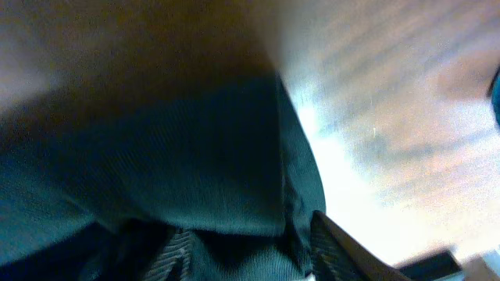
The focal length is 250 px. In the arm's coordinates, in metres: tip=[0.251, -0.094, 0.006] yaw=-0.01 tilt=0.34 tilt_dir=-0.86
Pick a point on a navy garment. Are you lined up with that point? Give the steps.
Navy garment: at (200, 165)
Where the gripper would land: (236, 188)
Gap right in the image ≈ -0.013 m
Gap up in the image ≈ 0.027 m
Image right, in the arm's axes = (cos(yaw), sin(yaw)) = (cos(-0.01), sin(-0.01)) = (1.000, -0.010)
Image up, in the arm's axes = (-sin(yaw), cos(yaw)) = (0.010, 1.000)
Move = gap right × image right + gap up × image up = -0.013 × (1.000, -0.010) + 0.027 × (0.010, 1.000) = (-0.013, 0.027) m
Goal = tip + move = (0.251, -0.094) + (-0.013, 0.027) = (0.238, -0.067) m
Distance to move = √((-0.013)² + 0.027²) = 0.030 m
Lined up (within 0.02 m)? 0.030 ≥ 0.02, so no
